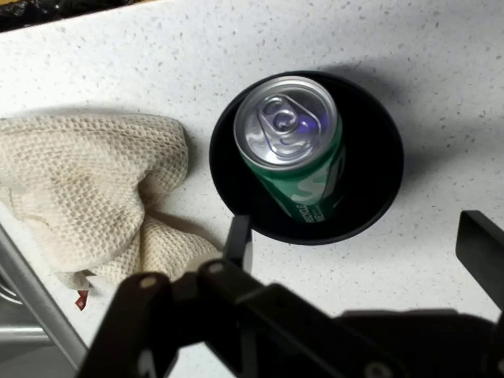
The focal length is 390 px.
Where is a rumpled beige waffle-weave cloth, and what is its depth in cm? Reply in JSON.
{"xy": [85, 195], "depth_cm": 27.8}
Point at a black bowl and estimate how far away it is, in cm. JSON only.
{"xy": [371, 168], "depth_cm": 25.1}
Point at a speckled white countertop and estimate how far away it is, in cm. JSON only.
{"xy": [468, 63], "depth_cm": 25.4}
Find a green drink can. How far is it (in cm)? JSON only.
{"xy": [290, 153], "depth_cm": 19.9}
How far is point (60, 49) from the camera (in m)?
0.277
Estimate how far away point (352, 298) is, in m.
0.384
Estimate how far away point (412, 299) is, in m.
0.375
